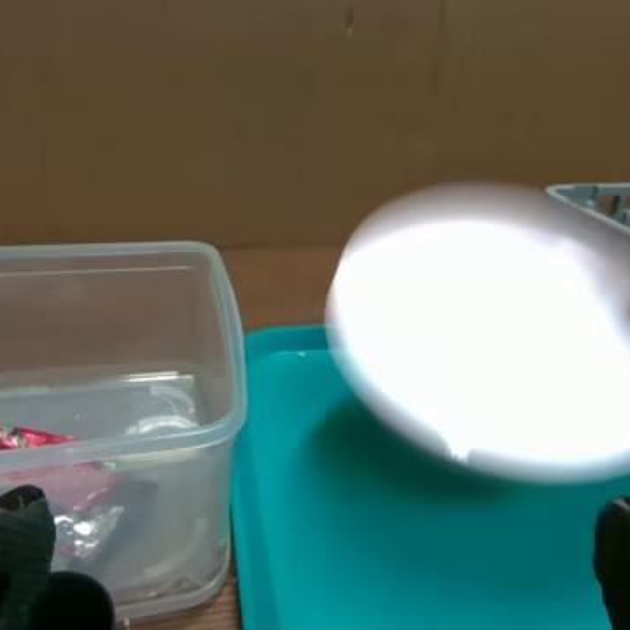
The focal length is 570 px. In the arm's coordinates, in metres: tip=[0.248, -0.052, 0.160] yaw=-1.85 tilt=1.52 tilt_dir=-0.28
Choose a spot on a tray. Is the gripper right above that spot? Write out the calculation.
Tray: at (389, 543)
Going straight down, the gripper lands: below the image
Offset right in the image ≈ 0.046 m
Offset up in the image ≈ 0.135 m
Image right, in the arm's axes = (cos(yaw), sin(yaw)) = (cos(-1.85), sin(-1.85)) = (-0.276, -0.961)
Image up, in the arm's axes = (-sin(yaw), cos(yaw)) = (0.961, -0.276)
Move = offset right × image right + offset up × image up = 0.046 × (-0.276, -0.961) + 0.135 × (0.961, -0.276) = (0.117, -0.081) m
Goal = tip + move = (0.248, -0.052) + (0.117, -0.081) = (0.365, -0.133) m
Length of the move = √(0.117² + (-0.081)²) = 0.142 m
Lined up (within 0.02 m)? 0.142 ≥ 0.02, so no
